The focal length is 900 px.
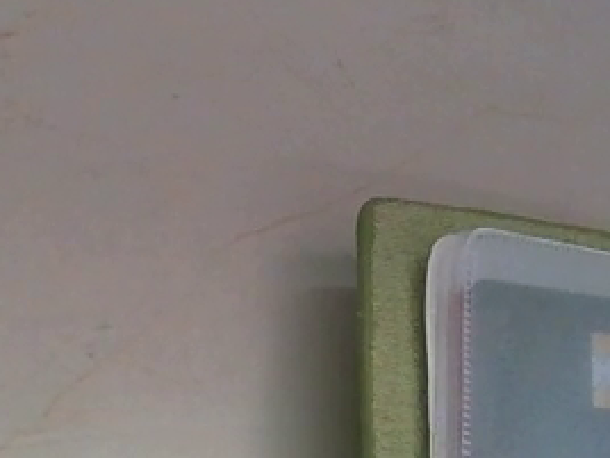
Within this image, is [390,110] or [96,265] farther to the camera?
[390,110]

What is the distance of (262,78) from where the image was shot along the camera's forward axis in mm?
145

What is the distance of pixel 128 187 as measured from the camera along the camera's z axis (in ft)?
0.44

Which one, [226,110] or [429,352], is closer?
[429,352]

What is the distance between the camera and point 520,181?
6.19 inches

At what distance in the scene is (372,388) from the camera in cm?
11.8

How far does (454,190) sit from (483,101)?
0.057 feet

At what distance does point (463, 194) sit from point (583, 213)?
23mm

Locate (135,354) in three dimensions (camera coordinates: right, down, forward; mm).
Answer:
(-25, 18, 127)

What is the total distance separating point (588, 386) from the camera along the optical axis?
12.9 cm

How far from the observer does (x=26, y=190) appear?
0.13 metres

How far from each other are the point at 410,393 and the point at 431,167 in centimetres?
4.6

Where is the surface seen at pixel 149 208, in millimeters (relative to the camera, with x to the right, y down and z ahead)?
(-23, -3, 133)

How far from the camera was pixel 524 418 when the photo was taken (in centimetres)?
12.3

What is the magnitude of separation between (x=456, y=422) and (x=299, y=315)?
31 millimetres

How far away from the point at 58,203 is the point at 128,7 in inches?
1.30

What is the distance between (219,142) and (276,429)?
4.5 cm

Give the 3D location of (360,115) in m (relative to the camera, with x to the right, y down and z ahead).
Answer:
(0.009, -0.018, 0.150)

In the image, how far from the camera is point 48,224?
127 millimetres

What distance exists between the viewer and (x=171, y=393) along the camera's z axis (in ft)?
0.42
